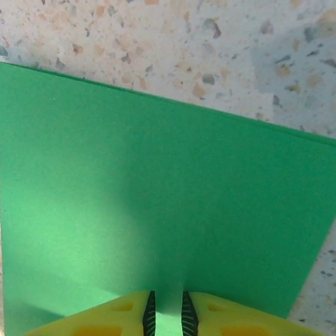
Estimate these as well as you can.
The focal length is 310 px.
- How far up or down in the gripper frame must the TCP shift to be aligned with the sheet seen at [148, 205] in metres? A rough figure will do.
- To line the gripper up with the sheet seen at [148, 205] in its own frame, it must move 0.03 m up.
